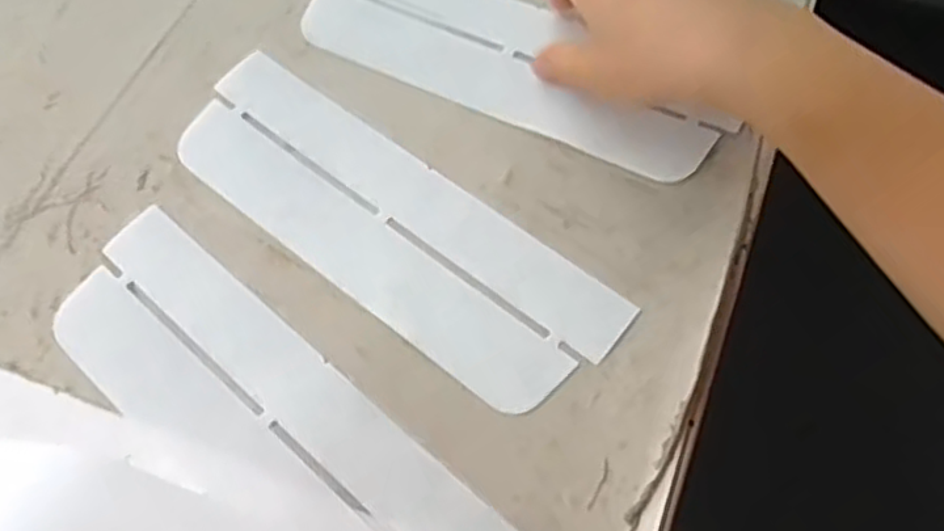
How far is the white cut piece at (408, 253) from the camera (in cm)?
36.1
